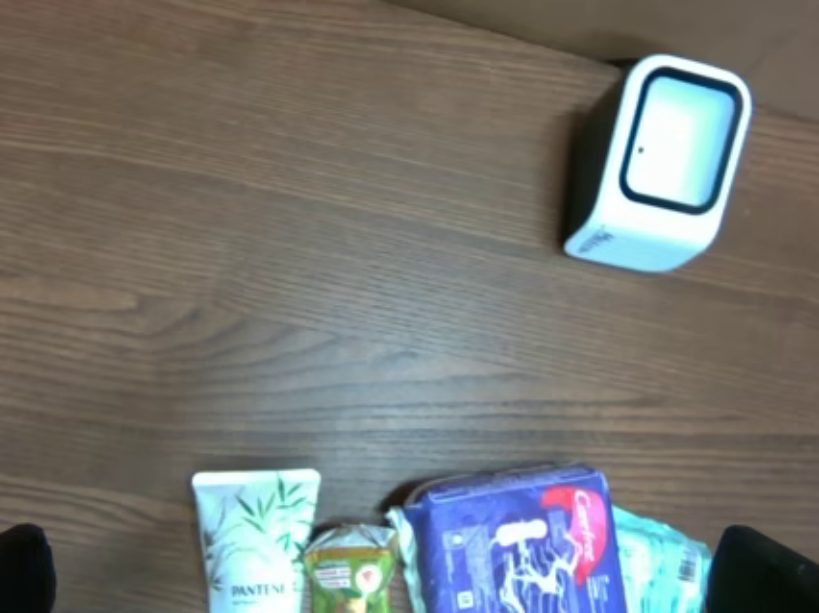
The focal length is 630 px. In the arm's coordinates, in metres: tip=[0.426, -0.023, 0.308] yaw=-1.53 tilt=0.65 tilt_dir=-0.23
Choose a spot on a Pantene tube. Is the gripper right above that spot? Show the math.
Pantene tube: pixel (254, 504)
Spot straight below the gripper: (270, 471)
Offset right in the picture ≈ -0.010 m
Offset up in the picture ≈ -0.020 m
Picture right, in the arm's axes = (cos(yaw), sin(yaw)) = (cos(-1.53), sin(-1.53)) = (0.041, -0.999)
Picture up, in the arm's axes = (-sin(yaw), cos(yaw)) = (0.999, 0.041)
Move = offset right · picture right + offset up · picture up = -0.010 · (0.041, -0.999) + (-0.020) · (0.999, 0.041) = (-0.020, 0.009) m
Goal = tip + move = (0.426, -0.023) + (-0.020, 0.009) = (0.406, -0.014) m
Distance to move = √((-0.020)² + 0.009²) = 0.022 m
Lined up (within 0.02 m)? 0.022 ≥ 0.02, so no
